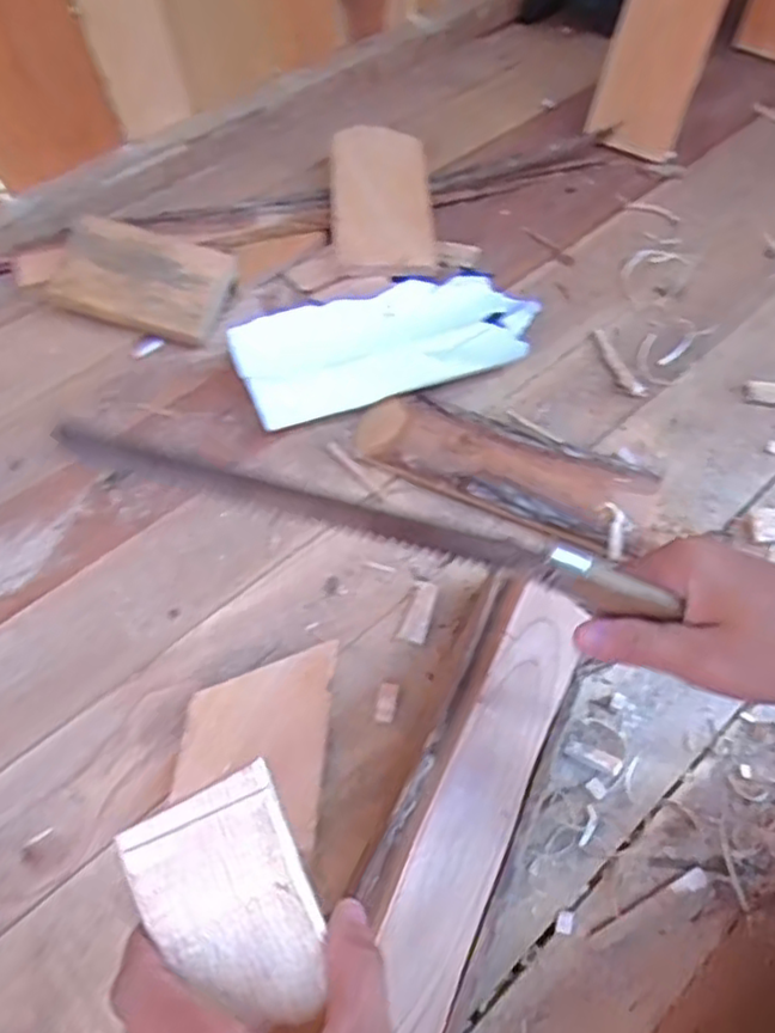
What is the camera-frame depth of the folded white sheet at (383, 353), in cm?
67.5
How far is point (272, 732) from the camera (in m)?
0.493
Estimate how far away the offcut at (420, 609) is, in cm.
55.4
